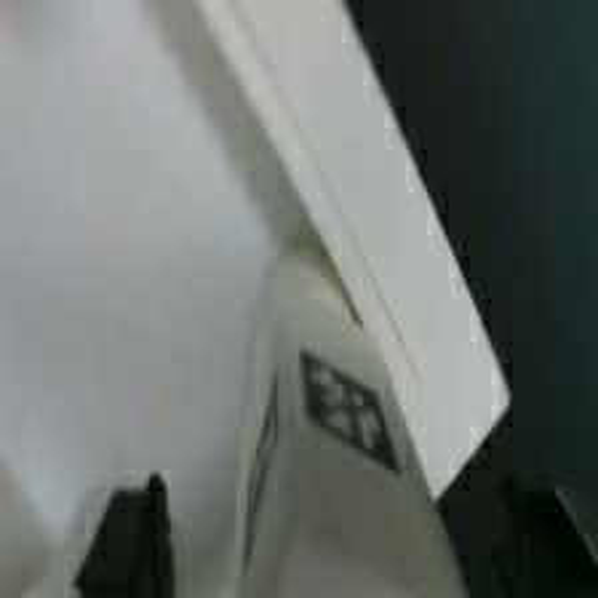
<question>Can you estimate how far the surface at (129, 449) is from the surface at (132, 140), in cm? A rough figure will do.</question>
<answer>6 cm</answer>
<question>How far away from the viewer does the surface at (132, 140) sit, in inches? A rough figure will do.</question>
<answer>5 in</answer>
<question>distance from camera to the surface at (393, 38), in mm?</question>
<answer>138 mm</answer>
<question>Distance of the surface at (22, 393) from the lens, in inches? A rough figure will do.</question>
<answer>6 in</answer>
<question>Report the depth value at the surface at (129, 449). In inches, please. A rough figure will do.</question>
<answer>6 in</answer>
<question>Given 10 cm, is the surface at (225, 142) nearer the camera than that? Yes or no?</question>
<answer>no</answer>
